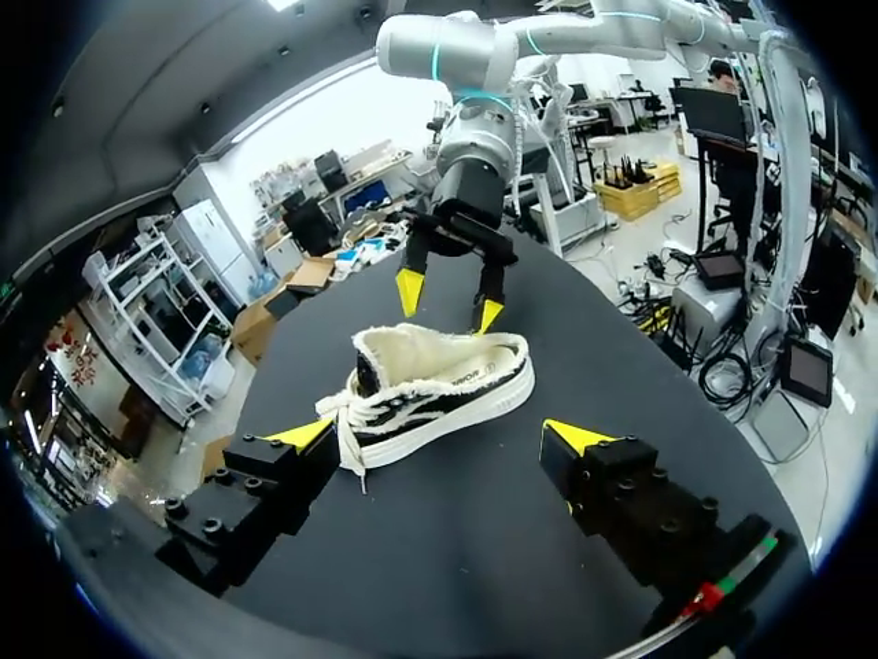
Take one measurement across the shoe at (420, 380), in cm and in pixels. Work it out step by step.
Actual size ≈ 12.7 cm
Edge pixels: (390, 325), (449, 432)
Apparent size = √((449 - 390)² + (432 - 325)²) = 122 px
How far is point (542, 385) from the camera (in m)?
0.293
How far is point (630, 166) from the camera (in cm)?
166.4
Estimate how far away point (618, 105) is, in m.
3.594
